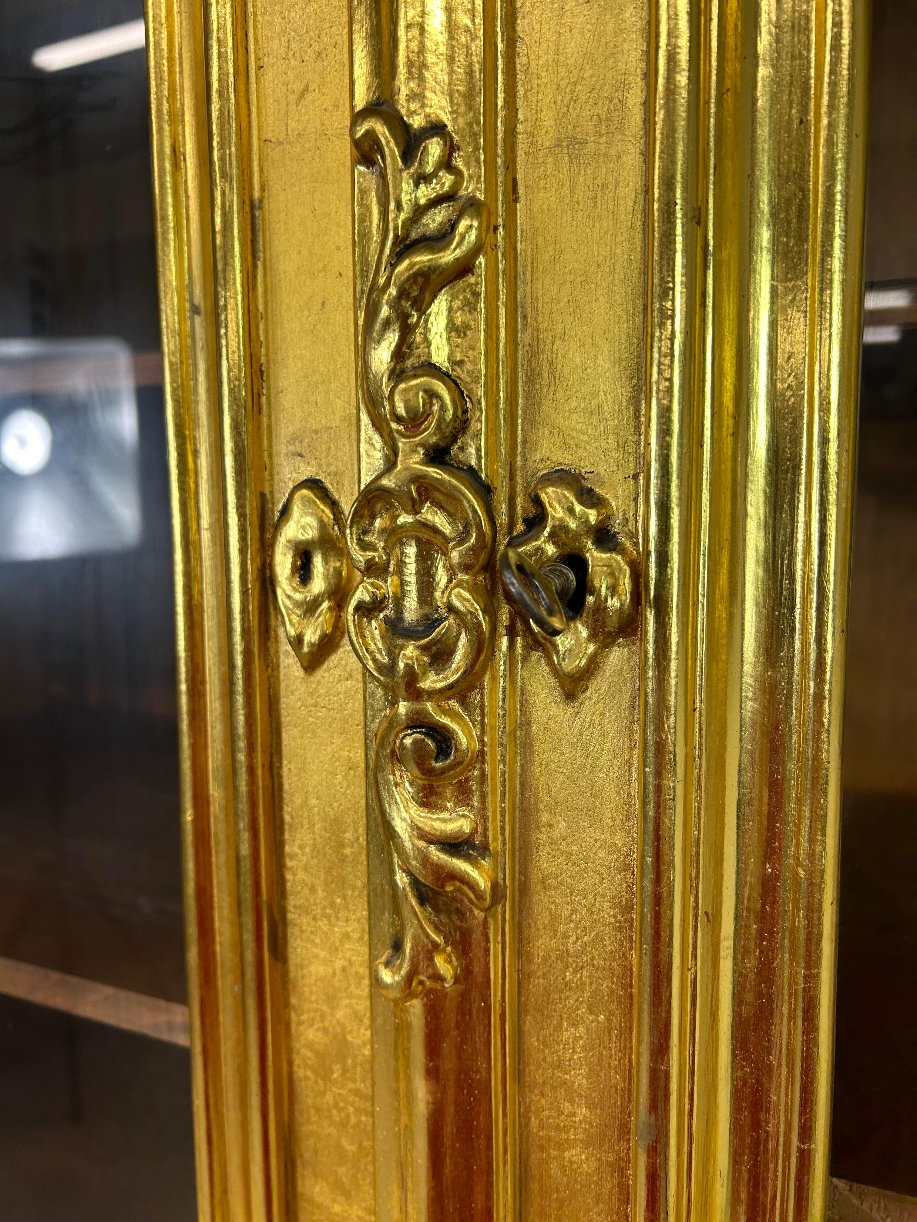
So which is further, pixel <163, 692> or pixel <621, 303>? Tell me briefly.
The farther one is pixel <163, 692>.
The carved rococo scroll ornament is how far from the camera in m? Tell me briefly.
About 0.307 m.
What's the camera depth reading for pixel <841, 312> in m? Tell me briefly.
Estimated at 0.269 m.
Estimate the distance from the camera to pixel <742, 762>. Use m. Tell me briefly.
The camera is 0.282 m from pixel <742, 762>.
how far pixel <841, 312> from the carved rococo scroll ornament at <421, 552>
Use m. Tell me briefly.
I'd say 0.112 m.
How far from pixel <621, 303> is pixel <742, 762> in m? Tell me briefly.
I'd say 0.108 m.
